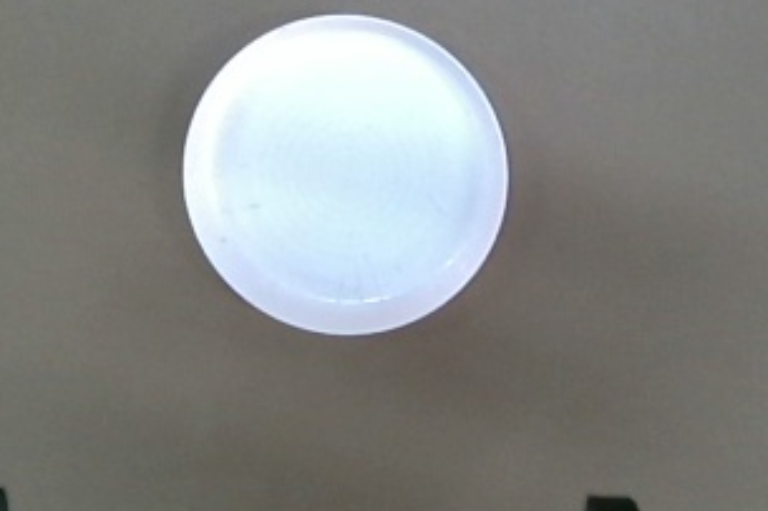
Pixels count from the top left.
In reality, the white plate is 186 mm wide.
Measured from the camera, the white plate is 564 mm away.
